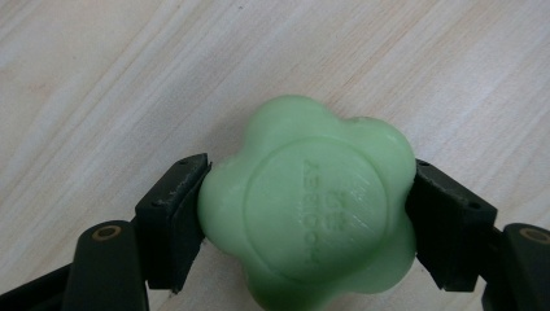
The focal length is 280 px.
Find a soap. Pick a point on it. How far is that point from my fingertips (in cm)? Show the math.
Where the fingertips would meet: pixel (300, 171), depth ≈ 11.2 cm
Soap: pixel (302, 197), depth ≈ 7.1 cm
Forward = object depth - fingertip depth = 7.1 - 11.2 = -4.1 cm
Right of the fingertips ≈ -0.3 cm
Down from the fingertips ≈ 0.4 cm
Distance = sqrt(forward^2 + right^2 + down^2) = sqrt((-4.1)^2 + (-0.3)^2 + 0.4^2) = 4.1 cm
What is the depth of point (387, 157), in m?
0.073
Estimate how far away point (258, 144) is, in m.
0.072
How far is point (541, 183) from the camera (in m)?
0.112
